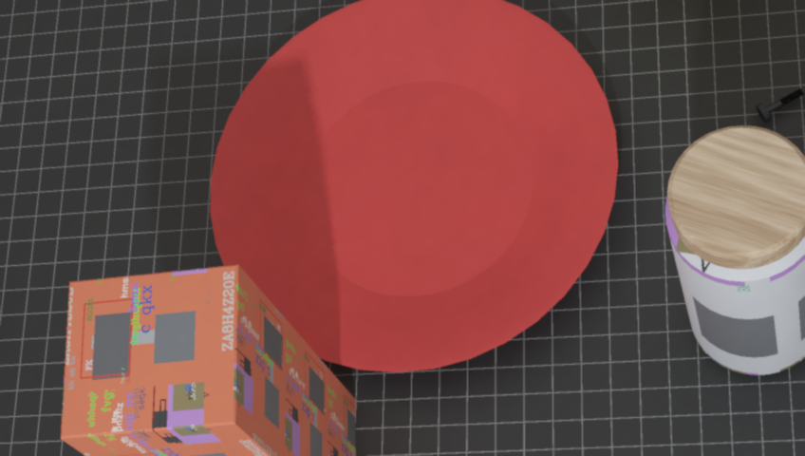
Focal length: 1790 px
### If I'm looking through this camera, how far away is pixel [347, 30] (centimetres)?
Depth: 93.7 cm.

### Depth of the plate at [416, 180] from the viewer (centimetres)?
The camera is 91.1 cm from the plate at [416, 180].

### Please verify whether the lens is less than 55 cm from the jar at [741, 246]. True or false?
false

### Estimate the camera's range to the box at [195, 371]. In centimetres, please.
Around 69.5 cm.

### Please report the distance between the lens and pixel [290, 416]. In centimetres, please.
The camera is 76.1 cm from pixel [290, 416].

